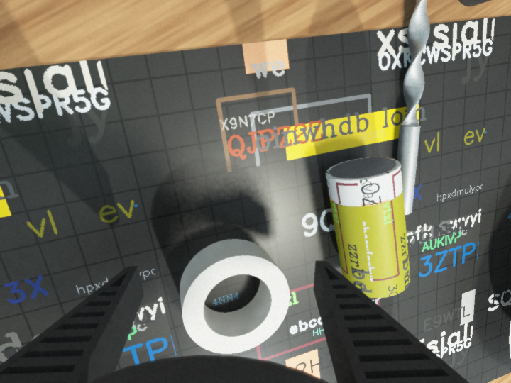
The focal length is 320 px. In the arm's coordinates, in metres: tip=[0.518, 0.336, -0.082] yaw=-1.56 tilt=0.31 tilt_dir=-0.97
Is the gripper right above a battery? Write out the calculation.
Battery: at (370, 224)
Where the gripper would land: (225, 271)
Error right in the image ~ 0.063 m
Error up in the image ~ 0.018 m
Image right, in the arm's axes = (cos(yaw), sin(yaw)) = (cos(-1.56), sin(-1.56)) = (0.011, -1.000)
Image up, in the arm's axes = (-sin(yaw), cos(yaw)) = (1.000, 0.011)
Move = error right * image right + error up * image up = 0.063 * (0.011, -1.000) + 0.018 * (1.000, 0.011) = (0.019, -0.063) m
Target = tip + move = (0.518, 0.336) + (0.019, -0.063) = (0.537, 0.273) m
Distance to move = sqrt(0.019**2 + (-0.063)**2) = 0.066 m
Lined up (within 0.02 m)? 0.066 >= 0.02, so no
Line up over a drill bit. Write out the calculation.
Drill bit: at (411, 99)
Where the gripper would land: (225, 271)
Error right in the image ~ 0.100 m
Error up in the image ~ 0.070 m
Image right, in the arm's axes = (cos(yaw), sin(yaw)) = (cos(-1.56), sin(-1.56)) = (0.011, -1.000)
Image up, in the arm's axes = (-sin(yaw), cos(yaw)) = (1.000, 0.011)
Move = error right * image right + error up * image up = 0.100 * (0.011, -1.000) + 0.070 * (1.000, 0.011) = (0.071, -0.099) m
Target = tip + move = (0.518, 0.336) + (0.071, -0.099) = (0.589, 0.237) m
Distance to move = sqrt(0.071**2 + (-0.099)**2) = 0.122 m
Lined up before moving (within 0.02 m)? 0.122 >= 0.02, so no
